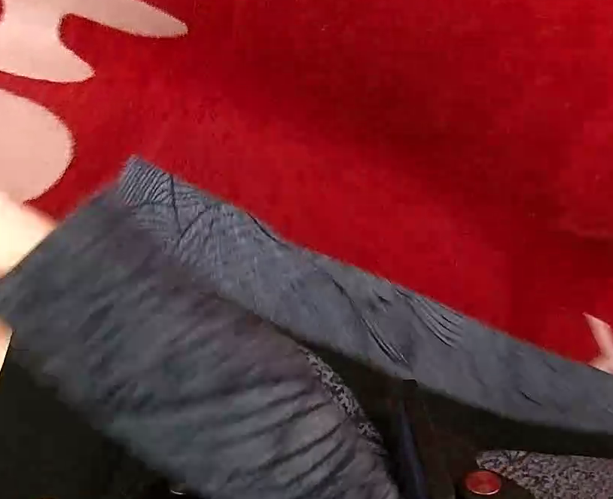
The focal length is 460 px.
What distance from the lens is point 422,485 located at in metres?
0.077

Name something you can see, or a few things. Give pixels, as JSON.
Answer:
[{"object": "pants", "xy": [240, 362]}, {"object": "red blanket", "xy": [406, 23]}]

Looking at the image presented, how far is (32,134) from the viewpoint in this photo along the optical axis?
8.54 inches

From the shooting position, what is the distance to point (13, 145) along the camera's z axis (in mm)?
212

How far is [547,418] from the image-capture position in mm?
233

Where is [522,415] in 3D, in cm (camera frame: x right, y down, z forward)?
(12.1, 9.3, 23.0)

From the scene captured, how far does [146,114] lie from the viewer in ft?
0.762

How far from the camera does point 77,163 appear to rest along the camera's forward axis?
8.62 inches

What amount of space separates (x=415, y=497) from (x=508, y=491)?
18 millimetres

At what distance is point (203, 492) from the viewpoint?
7.8cm

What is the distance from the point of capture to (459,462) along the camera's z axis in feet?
0.266

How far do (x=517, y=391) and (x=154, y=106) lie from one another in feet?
0.841

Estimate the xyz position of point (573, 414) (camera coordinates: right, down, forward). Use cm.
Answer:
(16.3, 10.0, 23.8)
